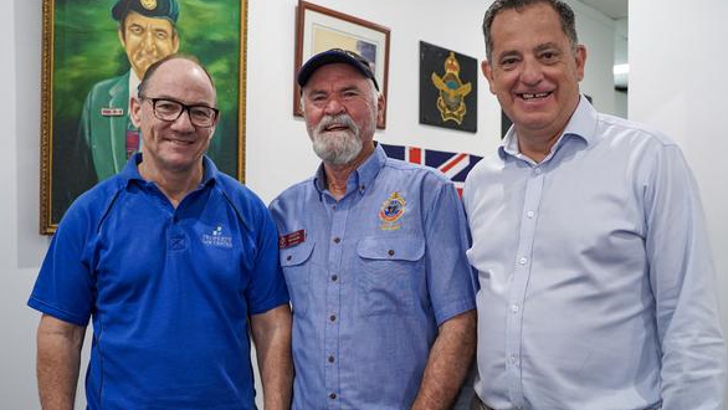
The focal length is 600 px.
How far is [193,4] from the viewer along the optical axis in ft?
8.18

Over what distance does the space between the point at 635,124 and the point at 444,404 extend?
0.80 m

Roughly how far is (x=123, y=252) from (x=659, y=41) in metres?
2.31

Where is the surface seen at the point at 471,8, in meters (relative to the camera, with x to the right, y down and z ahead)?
(0.72, -1.33, 4.03)

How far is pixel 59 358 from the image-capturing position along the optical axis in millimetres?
1475

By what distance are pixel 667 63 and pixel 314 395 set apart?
6.75 feet

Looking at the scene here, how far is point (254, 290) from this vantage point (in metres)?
1.66

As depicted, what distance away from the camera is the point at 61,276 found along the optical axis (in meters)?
1.47

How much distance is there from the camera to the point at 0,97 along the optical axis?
204 centimetres

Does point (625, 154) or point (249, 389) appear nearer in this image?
point (625, 154)

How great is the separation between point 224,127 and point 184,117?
1.04m

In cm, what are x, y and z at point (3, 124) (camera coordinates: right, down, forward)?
(-125, -28, 205)

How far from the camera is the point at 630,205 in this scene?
1.28 meters

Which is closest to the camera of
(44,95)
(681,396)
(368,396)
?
(681,396)

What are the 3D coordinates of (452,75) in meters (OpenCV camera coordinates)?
(0.57, -0.83, 3.83)

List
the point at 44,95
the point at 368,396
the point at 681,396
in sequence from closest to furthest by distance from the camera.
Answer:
the point at 681,396
the point at 368,396
the point at 44,95

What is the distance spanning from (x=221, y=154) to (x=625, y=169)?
175 cm

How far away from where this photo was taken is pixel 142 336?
1472 millimetres

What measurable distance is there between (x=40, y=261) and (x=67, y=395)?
85 cm

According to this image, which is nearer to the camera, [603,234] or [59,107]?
[603,234]

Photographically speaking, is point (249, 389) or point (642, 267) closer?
point (642, 267)

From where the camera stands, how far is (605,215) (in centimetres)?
130

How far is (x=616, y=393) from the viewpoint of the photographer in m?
1.27
